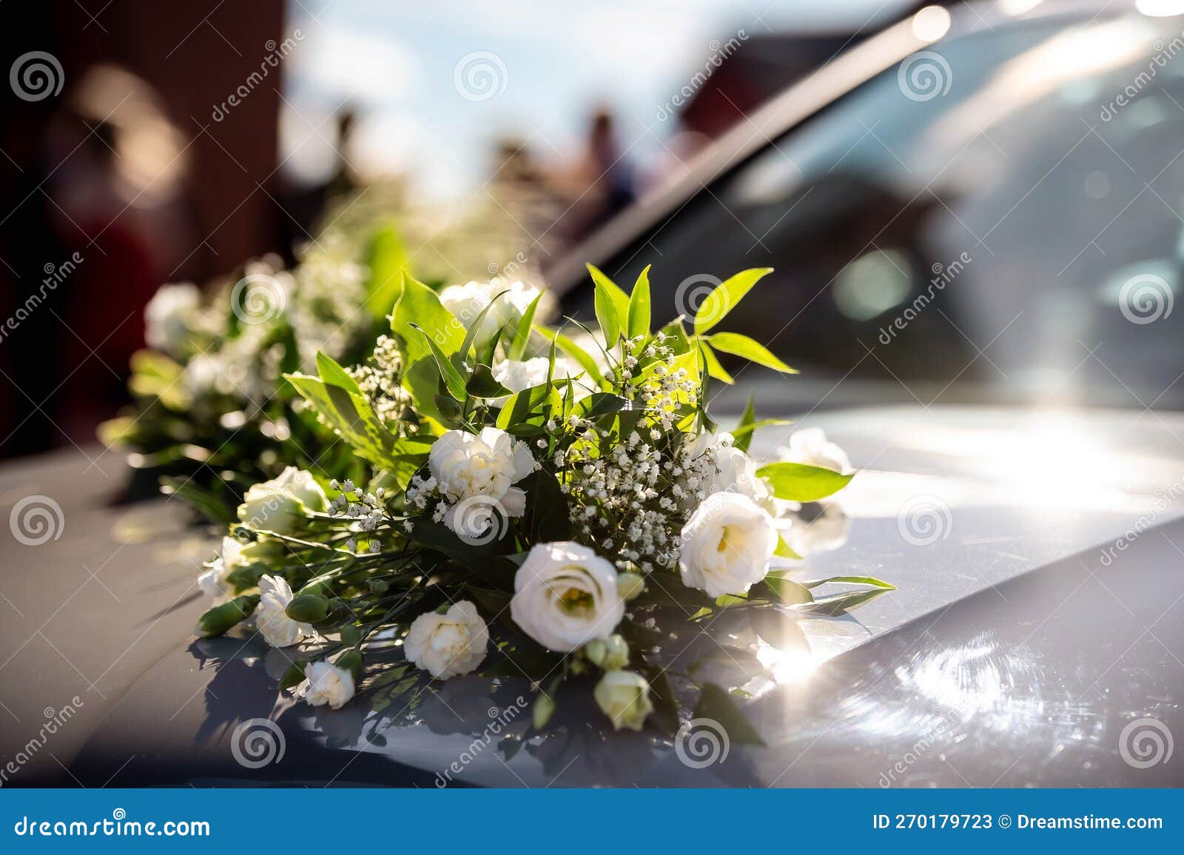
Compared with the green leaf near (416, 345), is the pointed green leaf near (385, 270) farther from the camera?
yes

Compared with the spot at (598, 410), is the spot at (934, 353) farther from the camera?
yes

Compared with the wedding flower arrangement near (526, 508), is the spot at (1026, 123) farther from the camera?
yes

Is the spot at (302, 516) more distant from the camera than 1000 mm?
no

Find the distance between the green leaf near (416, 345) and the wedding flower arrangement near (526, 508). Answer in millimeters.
roughly 107 mm

